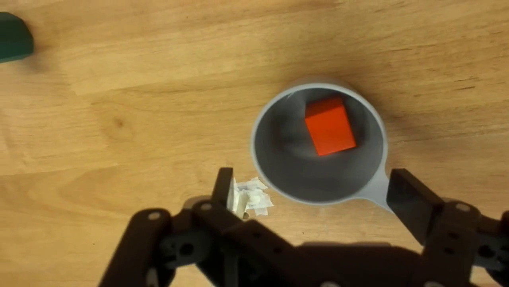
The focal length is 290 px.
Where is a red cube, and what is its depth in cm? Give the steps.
Pixel: (332, 130)
Endpoints: (320, 101), (336, 152)
Span in the image = sqrt((336 - 320)^2 + (152 - 101)^2) = 53 px
True span ≈ 4.0 cm
Depth = focal length * true span / span in the image = 290 * 4.0 / 53 = 21.9 cm
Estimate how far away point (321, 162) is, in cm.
24.3
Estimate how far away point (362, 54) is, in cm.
21.4
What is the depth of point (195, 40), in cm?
23.2
